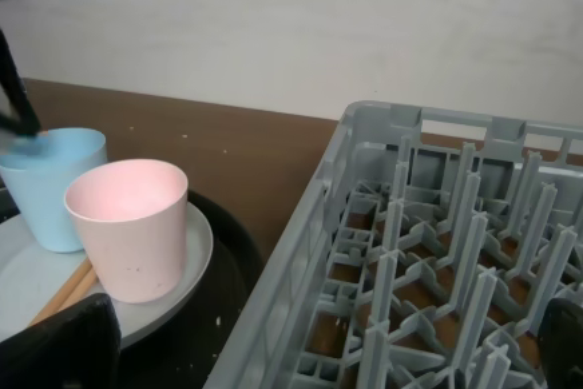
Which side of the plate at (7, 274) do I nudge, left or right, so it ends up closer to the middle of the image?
left
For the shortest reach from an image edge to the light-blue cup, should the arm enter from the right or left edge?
left
